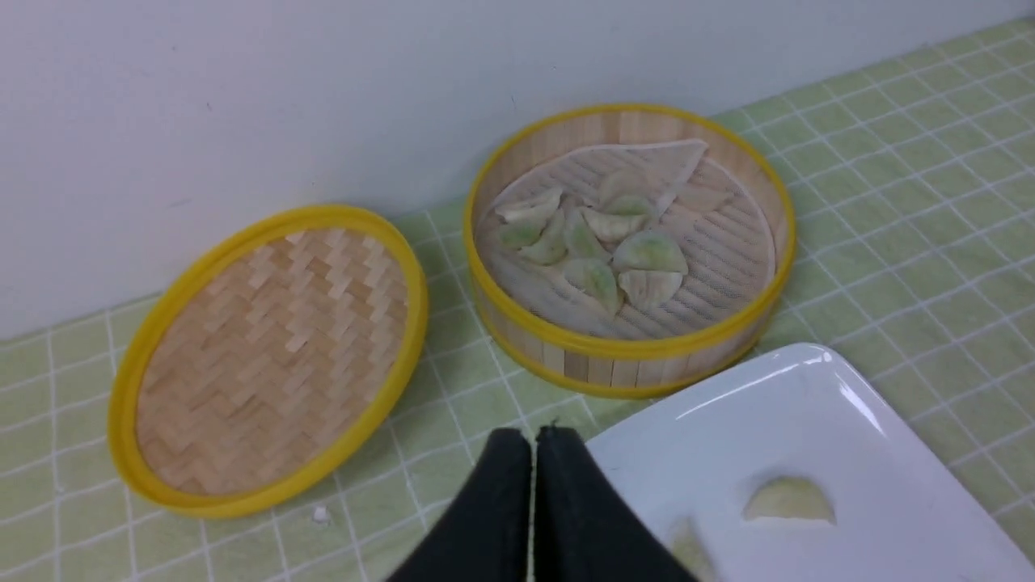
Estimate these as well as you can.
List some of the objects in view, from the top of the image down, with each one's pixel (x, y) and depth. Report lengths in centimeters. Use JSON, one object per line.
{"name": "dumpling", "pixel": [624, 181], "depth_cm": 64.2}
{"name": "dumpling", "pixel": [699, 200], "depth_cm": 62.4}
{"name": "dumpling", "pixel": [623, 204], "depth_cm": 61.5}
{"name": "dumpling", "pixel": [540, 207], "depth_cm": 61.1}
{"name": "dumpling", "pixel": [610, 228], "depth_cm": 59.4}
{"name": "dumpling", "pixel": [515, 235], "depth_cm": 58.8}
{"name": "dumpling", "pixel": [580, 241], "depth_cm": 58.9}
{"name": "dumpling", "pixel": [550, 248], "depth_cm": 58.3}
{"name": "dumpling", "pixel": [648, 250], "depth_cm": 57.8}
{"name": "dumpling", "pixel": [593, 277], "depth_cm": 56.5}
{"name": "dumpling", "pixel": [645, 290], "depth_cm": 56.2}
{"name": "woven bamboo steamer lid", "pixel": [276, 355], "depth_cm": 57.2}
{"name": "round bamboo steamer basket", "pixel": [567, 358], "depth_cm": 52.6}
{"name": "white plastic tray", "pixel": [699, 452], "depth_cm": 52.0}
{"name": "dumpling", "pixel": [792, 497], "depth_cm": 47.9}

